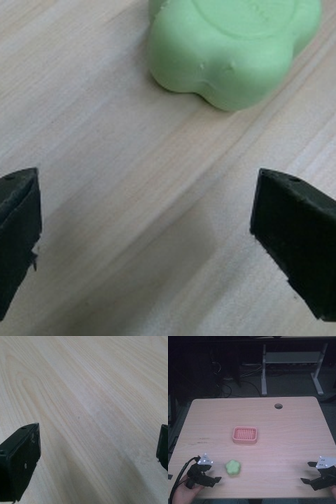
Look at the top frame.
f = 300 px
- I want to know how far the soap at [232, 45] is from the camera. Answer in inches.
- The soap at [232, 45] sits about 4.2 in away.
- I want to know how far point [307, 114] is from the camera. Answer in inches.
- Point [307, 114] sits about 5.9 in away.
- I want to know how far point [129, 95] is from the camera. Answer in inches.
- Point [129, 95] sits about 5.2 in away.
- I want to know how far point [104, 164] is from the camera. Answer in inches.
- Point [104, 164] sits about 4.9 in away.
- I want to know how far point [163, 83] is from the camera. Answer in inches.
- Point [163, 83] sits about 5.0 in away.
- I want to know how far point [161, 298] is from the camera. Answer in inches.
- Point [161, 298] sits about 4.6 in away.
